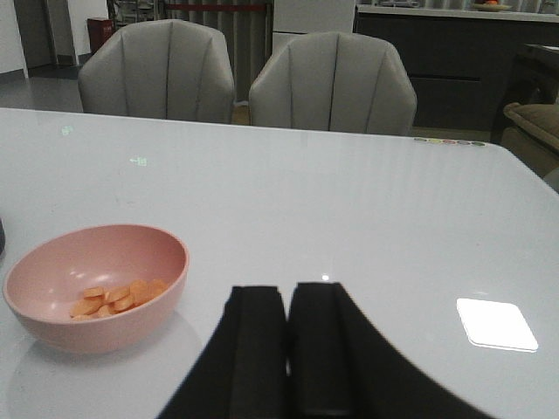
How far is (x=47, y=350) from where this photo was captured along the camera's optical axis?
0.33 m

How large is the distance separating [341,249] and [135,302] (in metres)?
0.23

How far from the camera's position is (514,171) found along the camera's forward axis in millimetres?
706

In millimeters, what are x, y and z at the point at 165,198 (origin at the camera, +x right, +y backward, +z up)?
(-151, -581, 1)

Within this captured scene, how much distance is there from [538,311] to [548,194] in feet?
0.99

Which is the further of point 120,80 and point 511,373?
point 120,80

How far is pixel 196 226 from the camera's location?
51.5 cm

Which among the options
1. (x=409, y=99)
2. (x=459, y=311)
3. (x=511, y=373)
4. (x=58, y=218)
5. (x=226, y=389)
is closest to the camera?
(x=226, y=389)

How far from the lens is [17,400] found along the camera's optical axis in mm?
293

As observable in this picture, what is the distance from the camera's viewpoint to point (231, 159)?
726 millimetres

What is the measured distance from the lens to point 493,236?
1.695 feet

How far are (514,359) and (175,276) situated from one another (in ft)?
0.92

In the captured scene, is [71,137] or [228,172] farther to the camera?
[71,137]

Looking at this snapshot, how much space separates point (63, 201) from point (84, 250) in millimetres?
225

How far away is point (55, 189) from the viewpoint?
1.958ft

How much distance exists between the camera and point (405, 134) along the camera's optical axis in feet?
3.69

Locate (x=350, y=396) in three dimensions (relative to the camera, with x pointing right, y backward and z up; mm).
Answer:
(13, -79, -36)

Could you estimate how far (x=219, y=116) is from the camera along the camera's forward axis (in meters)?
1.24

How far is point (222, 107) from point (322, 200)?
72.3cm

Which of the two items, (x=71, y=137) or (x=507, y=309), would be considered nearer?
(x=507, y=309)

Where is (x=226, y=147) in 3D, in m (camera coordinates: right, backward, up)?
(-0.091, -0.775, 0.093)

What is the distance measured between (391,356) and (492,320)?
35.2cm

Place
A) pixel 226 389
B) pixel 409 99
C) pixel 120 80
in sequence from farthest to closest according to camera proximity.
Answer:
pixel 120 80 > pixel 409 99 > pixel 226 389
